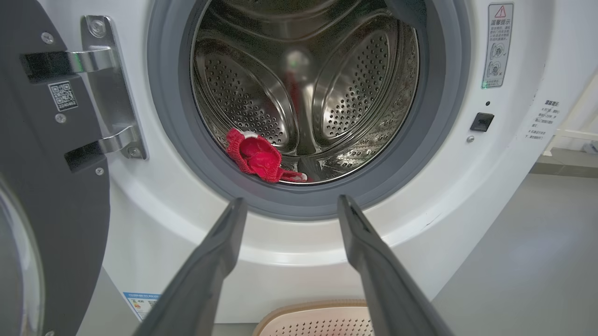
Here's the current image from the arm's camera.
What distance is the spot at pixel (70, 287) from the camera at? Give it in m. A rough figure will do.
0.19 meters
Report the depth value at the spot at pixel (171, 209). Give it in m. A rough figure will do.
0.28 meters
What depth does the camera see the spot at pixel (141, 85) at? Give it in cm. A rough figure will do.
21 centimeters
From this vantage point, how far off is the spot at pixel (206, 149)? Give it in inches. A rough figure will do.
10 inches
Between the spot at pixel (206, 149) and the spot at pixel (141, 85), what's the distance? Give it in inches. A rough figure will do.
3 inches
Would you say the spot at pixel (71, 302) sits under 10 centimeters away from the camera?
nope
